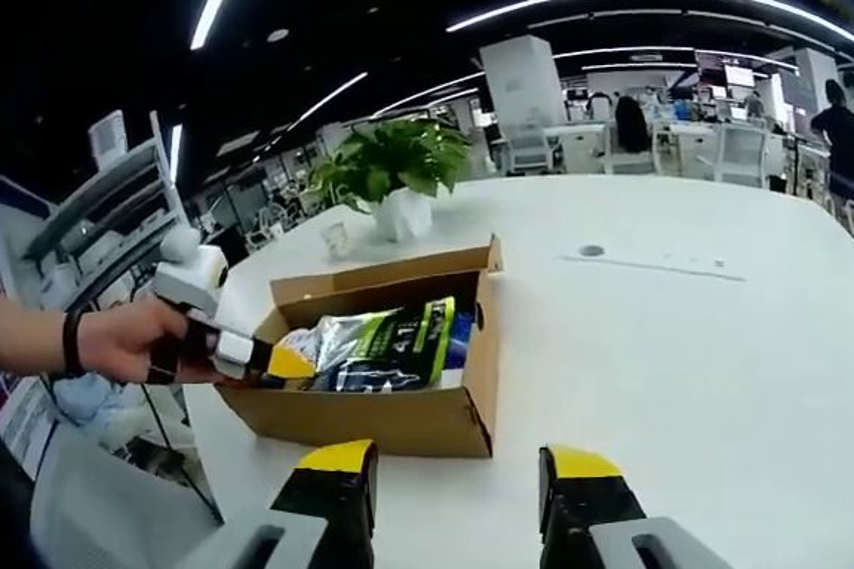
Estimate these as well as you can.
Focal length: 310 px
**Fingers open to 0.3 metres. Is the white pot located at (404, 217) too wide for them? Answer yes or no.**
No

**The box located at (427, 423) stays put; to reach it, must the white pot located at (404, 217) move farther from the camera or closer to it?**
Closer

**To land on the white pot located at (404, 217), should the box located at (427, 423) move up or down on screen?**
Up

